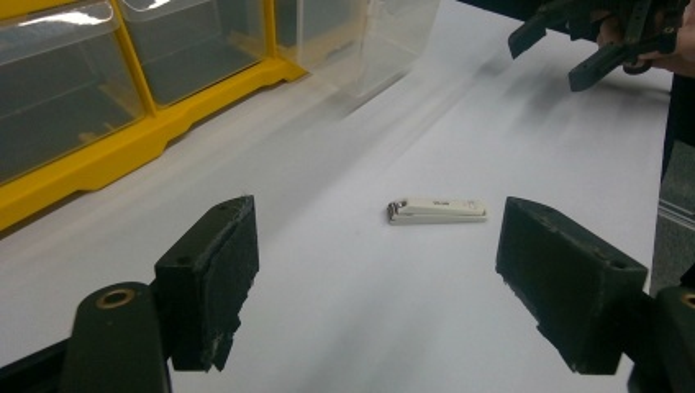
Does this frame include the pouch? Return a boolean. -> False
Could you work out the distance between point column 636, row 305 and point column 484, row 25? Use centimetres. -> 49.8 cm
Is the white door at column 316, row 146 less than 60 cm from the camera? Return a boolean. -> I don't see the white door anywhere in the frame.
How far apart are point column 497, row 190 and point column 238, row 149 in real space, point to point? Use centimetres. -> 20.5 cm
